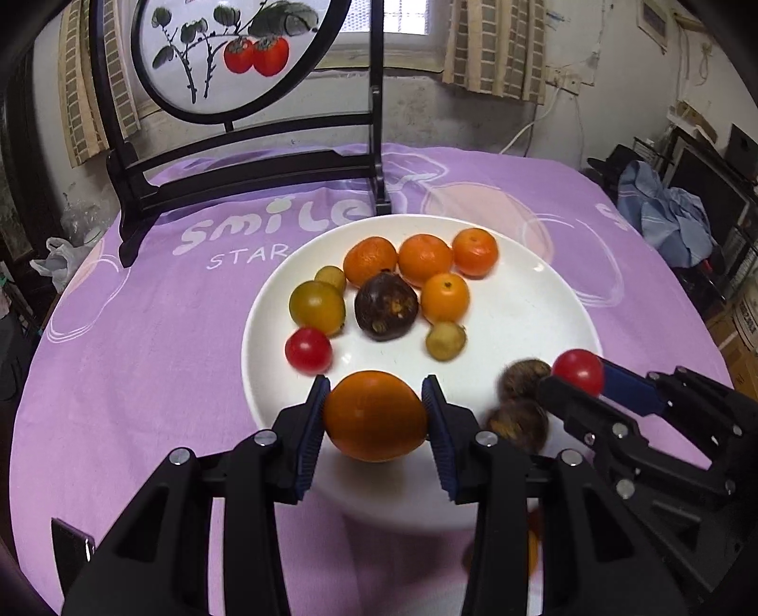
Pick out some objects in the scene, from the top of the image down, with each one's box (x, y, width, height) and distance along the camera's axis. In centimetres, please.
1. white plate: [242, 215, 360, 317], 22.8 cm
2. dark purple fruit: [354, 271, 65, 70], 19.1 cm
3. small green fruit: [425, 322, 42, 39], 18.1 cm
4. dark purple fruit: [497, 359, 54, 43], 16.3 cm
5. dark purple fruit: [486, 398, 63, 56], 13.6 cm

